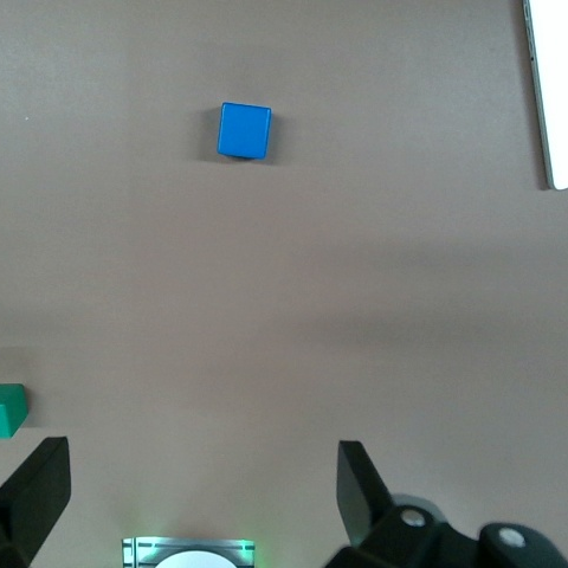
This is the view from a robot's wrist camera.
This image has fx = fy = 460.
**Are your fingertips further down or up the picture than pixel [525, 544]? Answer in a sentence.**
The fingertips are further up in the picture.

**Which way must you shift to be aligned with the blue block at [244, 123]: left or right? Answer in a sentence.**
To bring the tool in line with the blue block at [244, 123], nudge it right.

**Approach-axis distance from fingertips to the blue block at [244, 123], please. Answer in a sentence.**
In the pointing direction, the distance still to close between the jaws and the blue block at [244, 123] is 31.5 centimeters.

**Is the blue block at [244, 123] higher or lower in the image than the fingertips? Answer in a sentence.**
In the image, the blue block at [244, 123] appears higher than the fingertips.

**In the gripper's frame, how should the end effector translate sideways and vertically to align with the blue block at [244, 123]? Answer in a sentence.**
The sideways and vertical offset from the gripper's axis to the blue block at [244, 123] is 2.0 centimeters right and 18.6 centimeters up.

